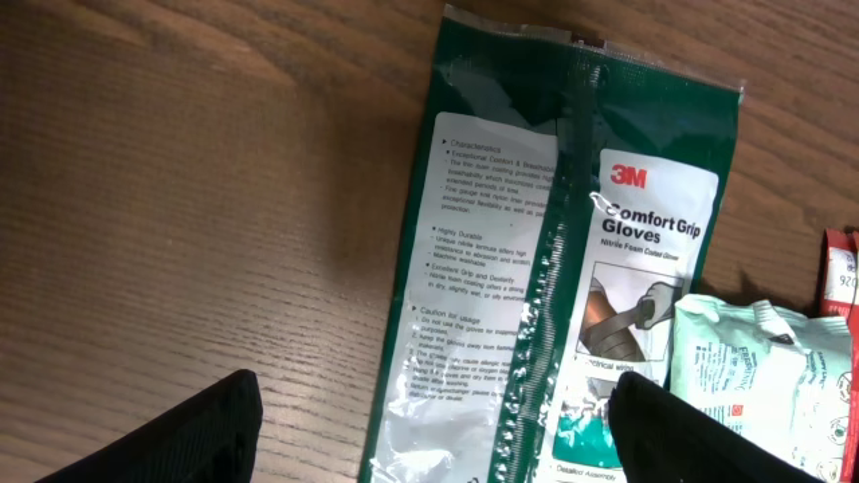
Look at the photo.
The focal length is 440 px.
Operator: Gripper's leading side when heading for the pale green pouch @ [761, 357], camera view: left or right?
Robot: Right.
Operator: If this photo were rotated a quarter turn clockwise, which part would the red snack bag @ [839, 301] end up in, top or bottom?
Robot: Bottom.
